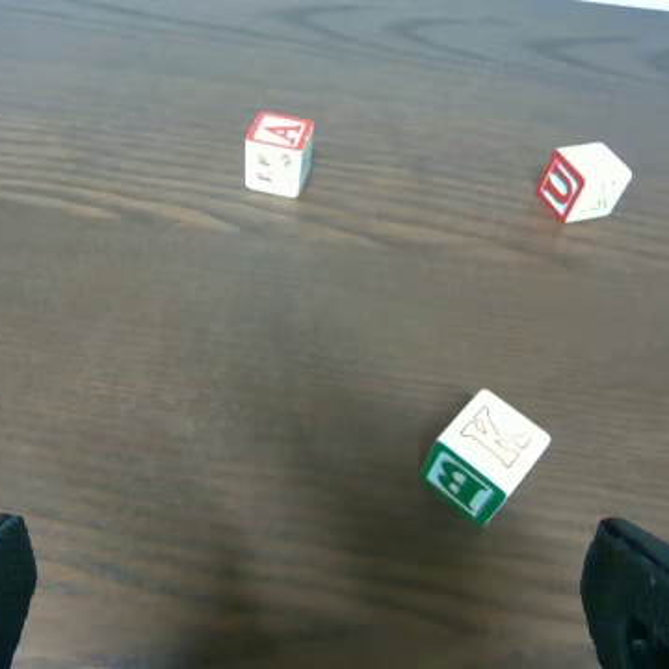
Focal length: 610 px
I'm about to grab the white-and-red block at (586, 177). How wide is it?
1) 2.4 cm 2) 4.3 cm
2
What distance separates the white-and-red block at (586, 177) from the camera?
1) 31.0 cm 2) 21.7 cm 3) 15.2 cm 4) 44.1 cm
1
